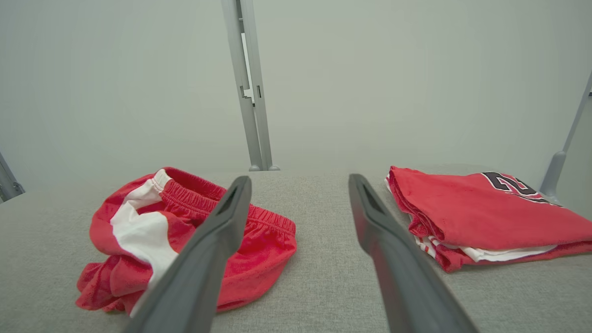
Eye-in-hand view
Q1. What's the depth of the surface at (451,205) in this frame, in inches?
A1. 11.6

Q2. Judging by depth only, is the surface at (98,316) nearer to the viewer than the surface at (228,48)? Answer yes or no.
A2. yes

Q3. Figure out whether the surface at (260,25) or the surface at (477,212) is nearer the camera.
A3. surface at (477,212)

